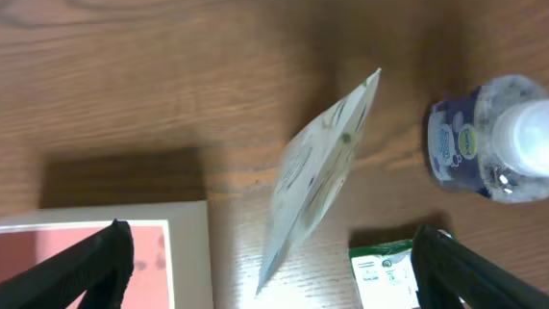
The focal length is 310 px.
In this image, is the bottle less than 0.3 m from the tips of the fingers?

Yes

